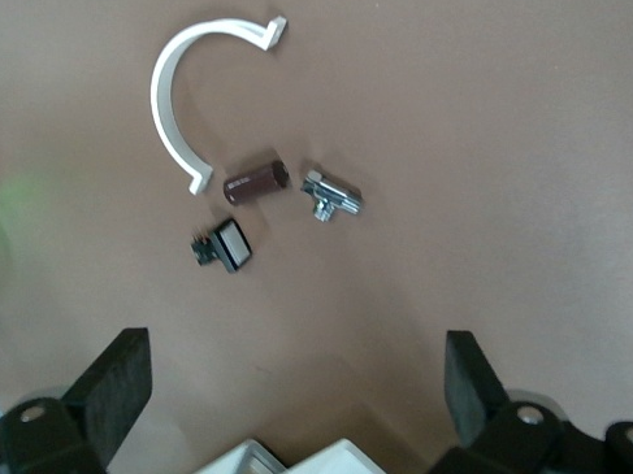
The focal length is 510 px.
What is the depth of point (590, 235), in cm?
44.3
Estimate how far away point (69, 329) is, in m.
0.680
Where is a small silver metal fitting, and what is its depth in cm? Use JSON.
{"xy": [333, 196], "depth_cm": 48.3}
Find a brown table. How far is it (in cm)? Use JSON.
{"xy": [520, 47], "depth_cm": 40.7}
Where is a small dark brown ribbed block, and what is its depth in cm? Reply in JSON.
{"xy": [254, 179], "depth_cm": 49.4}
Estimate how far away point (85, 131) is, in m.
0.558
